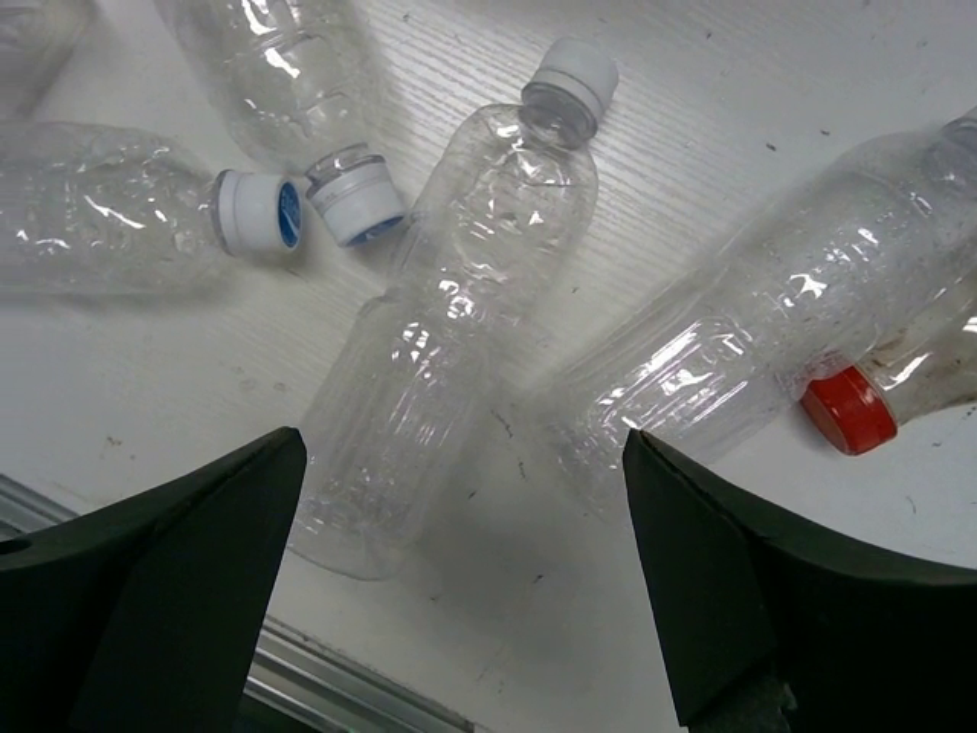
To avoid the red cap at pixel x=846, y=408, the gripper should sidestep left.
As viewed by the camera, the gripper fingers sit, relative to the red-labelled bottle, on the left.
